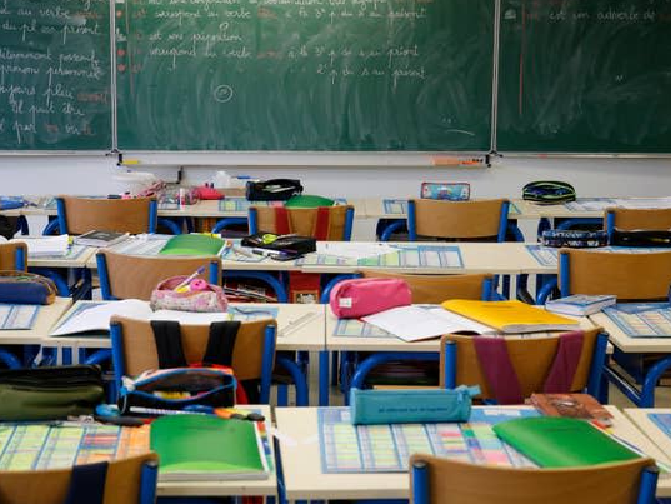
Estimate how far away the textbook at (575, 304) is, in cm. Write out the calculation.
Endpoints: (545, 303), (614, 305)
True span ≈ 24.4 cm
Span in pixels = √((614 − 545)² + (305 − 303)²) = 69 px
Focal length ≈ 1060 px
Depth = focal length × true span ÷ span in pixels = 1060 × 24.4 ÷ 69 = 374.8 cm
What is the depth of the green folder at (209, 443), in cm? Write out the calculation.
Endpoints: (150, 448), (264, 446)
True span ≈ 25.6 cm
Span in pixels = √((264 − 150)² + (448 − 446)²) = 114 px
Depth = focal length × true span ÷ span in pixels = 1060 × 25.6 ÷ 114 = 238.0 cm
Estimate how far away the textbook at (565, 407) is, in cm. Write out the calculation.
Endpoints: (528, 399), (612, 416)
True span ≈ 21.7 cm
Span in pixels = √((612 − 528)² + (416 − 399)²) = 86 px
Depth = focal length × true span ÷ span in pixels = 1060 × 21.7 ÷ 86 = 267.5 cm
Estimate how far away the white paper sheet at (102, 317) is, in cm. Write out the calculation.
Endpoints: (58, 324), (152, 313)
True span ≈ 31.2 cm
Span in pixels = √((152 − 58)² + (324 − 313)²) = 95 px
Depth = focal length × true span ÷ span in pixels = 1060 × 31.2 ÷ 95 = 348.1 cm
